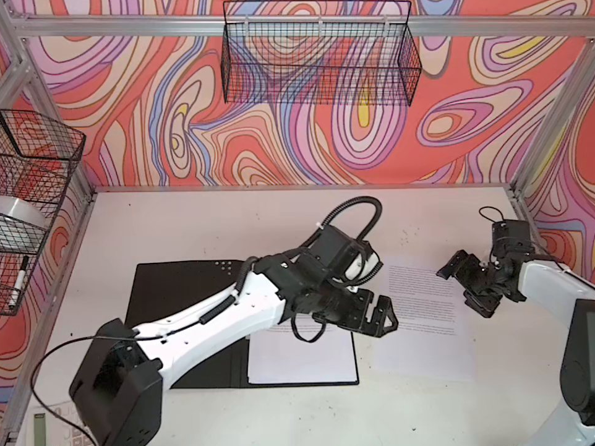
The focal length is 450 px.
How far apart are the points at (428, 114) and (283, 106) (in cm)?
36.0
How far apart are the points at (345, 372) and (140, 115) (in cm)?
76.5
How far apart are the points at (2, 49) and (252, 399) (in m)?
0.86
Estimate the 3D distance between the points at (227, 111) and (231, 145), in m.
0.10
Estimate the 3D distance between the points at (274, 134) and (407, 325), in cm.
56.7
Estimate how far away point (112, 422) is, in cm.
45.3
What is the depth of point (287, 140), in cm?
116.9
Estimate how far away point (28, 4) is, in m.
0.89
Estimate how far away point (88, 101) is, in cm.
106.7
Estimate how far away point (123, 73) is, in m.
1.02
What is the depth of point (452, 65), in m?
1.02
